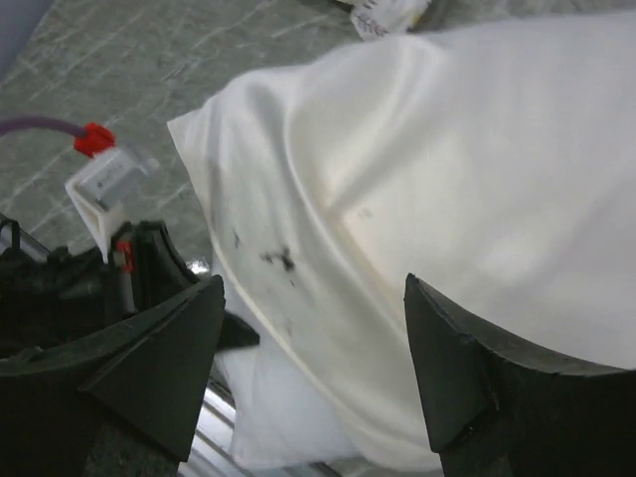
Input: need distance the spot at (325, 304) to the spot at (6, 298)
I need it in cm. Number only.
Output: 20.0
Input: How far away from the viewer does the spot at (143, 135) sit (cm)? Number only.
Output: 47.5
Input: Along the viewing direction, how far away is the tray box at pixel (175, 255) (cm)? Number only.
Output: not in this picture
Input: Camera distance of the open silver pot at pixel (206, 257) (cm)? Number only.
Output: not in view
